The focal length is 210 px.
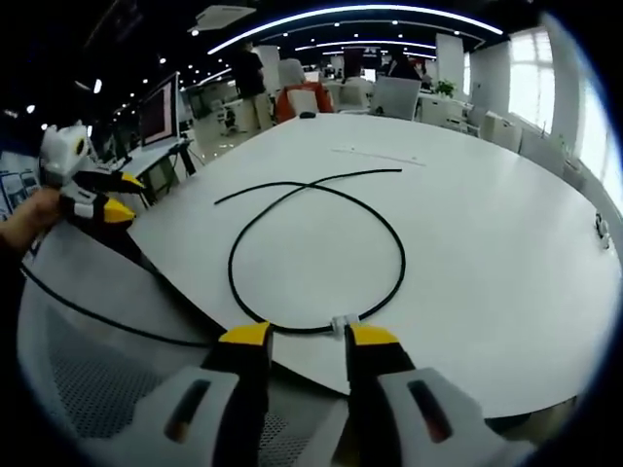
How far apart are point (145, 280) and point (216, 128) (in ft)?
17.550

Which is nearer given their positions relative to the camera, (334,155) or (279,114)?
(334,155)

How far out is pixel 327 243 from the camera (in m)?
0.328

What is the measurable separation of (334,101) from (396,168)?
236.9cm

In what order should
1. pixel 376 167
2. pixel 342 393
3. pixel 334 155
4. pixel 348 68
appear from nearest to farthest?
pixel 342 393 < pixel 376 167 < pixel 334 155 < pixel 348 68

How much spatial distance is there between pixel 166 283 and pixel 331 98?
2709 mm

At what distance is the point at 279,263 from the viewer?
0.309 metres

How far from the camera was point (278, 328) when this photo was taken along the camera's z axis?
0.232 metres

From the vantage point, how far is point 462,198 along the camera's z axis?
0.377m

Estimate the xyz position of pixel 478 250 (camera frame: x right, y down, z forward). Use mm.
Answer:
(291, 26, 272)

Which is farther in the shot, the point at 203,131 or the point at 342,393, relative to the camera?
the point at 203,131

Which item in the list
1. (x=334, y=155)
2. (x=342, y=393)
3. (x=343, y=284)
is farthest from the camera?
(x=334, y=155)

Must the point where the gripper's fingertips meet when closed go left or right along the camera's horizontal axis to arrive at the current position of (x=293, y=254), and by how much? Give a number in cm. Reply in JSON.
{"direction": "left", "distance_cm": 3.4}

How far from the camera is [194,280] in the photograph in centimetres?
29.9

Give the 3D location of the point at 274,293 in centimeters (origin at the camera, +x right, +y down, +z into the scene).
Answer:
(-5.3, 8.0, 27.2)

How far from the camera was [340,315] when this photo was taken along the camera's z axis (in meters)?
0.238

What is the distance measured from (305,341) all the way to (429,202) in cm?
35.6

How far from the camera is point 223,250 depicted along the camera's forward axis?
343 mm

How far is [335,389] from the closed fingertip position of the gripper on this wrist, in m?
0.115

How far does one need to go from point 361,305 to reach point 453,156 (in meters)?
0.637

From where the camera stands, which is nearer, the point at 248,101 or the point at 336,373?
the point at 336,373

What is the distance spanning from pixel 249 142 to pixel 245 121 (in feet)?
7.367

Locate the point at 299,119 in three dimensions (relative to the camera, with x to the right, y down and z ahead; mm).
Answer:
(-76, -672, 1046)

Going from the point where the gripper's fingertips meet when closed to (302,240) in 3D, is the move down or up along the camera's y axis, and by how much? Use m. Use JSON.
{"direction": "up", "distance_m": 0.053}

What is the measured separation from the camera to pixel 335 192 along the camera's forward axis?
43.0cm

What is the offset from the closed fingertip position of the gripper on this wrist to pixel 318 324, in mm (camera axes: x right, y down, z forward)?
(4, 47, 108)

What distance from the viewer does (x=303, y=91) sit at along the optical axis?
197.1 cm
